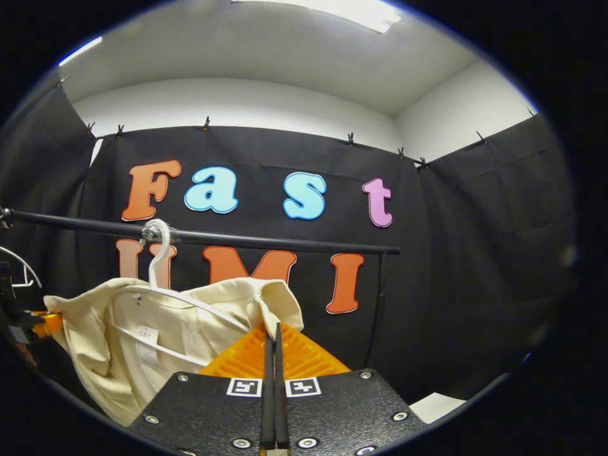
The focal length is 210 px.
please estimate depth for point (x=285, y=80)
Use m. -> Maybe 1.379 m.
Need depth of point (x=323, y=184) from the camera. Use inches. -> Its depth is about 37.5 in.
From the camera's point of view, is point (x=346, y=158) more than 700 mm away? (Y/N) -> Y
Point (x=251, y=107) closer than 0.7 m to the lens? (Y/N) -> N
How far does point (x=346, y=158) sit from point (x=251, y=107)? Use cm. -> Straight line: 80.4 cm.
